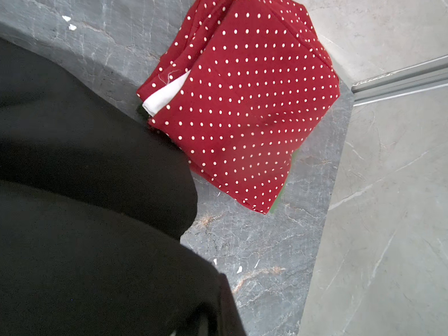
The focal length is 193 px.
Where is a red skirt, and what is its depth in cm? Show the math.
Location: (245, 98)
Edges: (173, 41), (312, 131)
Apparent size = sqrt((312 - 173)^2 + (131 - 41)^2) = 166 px
Physical size ≈ 19.3 cm
Depth = focal length * physical size / apparent size = 193 * 19.3 / 166 = 22.4 cm
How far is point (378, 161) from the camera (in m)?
0.40
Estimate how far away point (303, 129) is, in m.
0.25
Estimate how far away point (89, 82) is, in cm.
18.3
